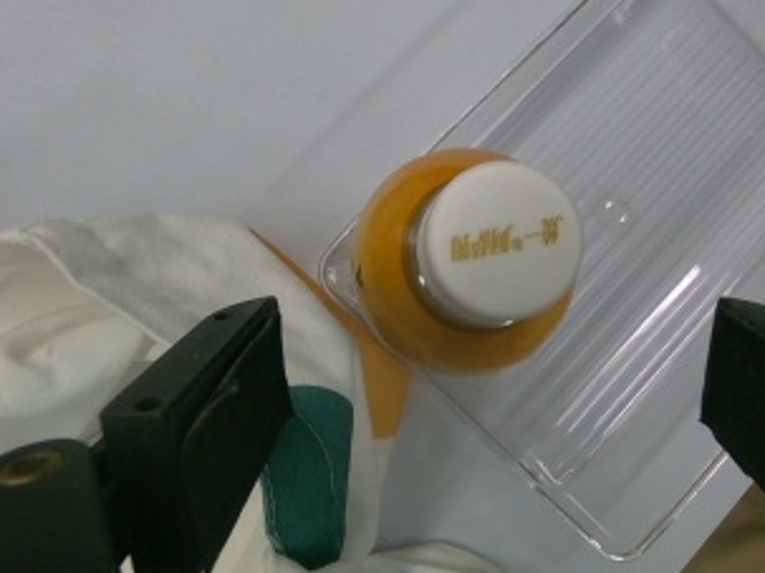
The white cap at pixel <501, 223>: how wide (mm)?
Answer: 30 mm.
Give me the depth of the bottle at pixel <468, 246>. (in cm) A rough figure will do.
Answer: 10 cm.
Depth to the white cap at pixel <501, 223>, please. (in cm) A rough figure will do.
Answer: 10 cm.
